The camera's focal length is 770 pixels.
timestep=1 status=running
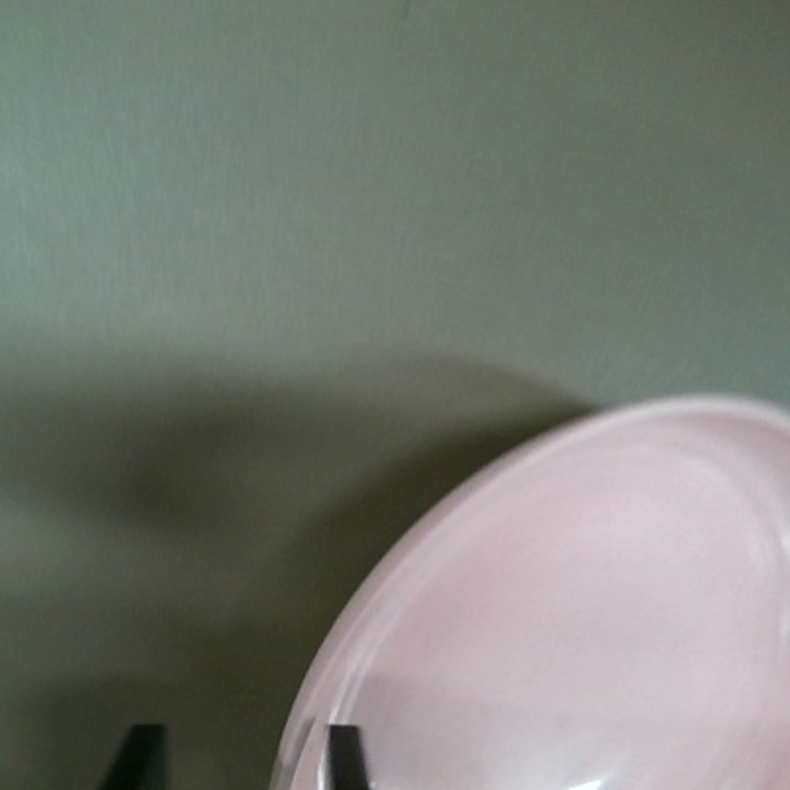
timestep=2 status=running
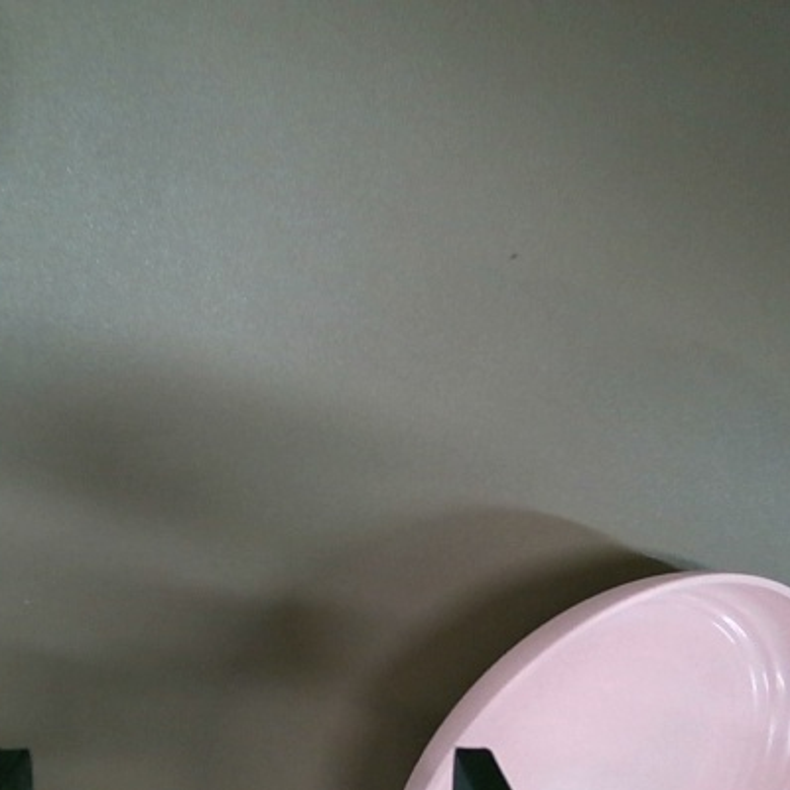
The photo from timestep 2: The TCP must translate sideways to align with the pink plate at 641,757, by 145mm right.
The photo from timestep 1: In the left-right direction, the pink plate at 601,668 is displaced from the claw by 103mm right.
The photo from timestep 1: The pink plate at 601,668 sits 228mm from the camera.
